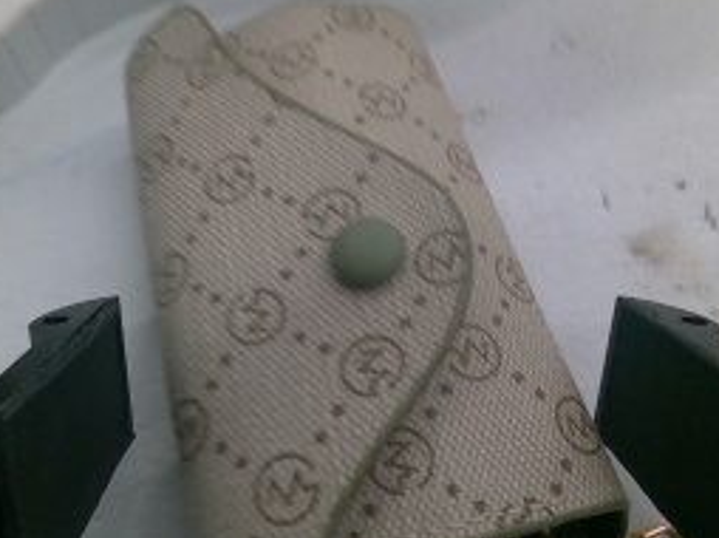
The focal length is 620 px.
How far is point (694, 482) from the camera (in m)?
0.074
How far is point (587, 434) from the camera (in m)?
0.084
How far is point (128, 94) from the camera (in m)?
0.117
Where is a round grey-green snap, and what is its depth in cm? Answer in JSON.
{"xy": [369, 250], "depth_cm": 8.3}
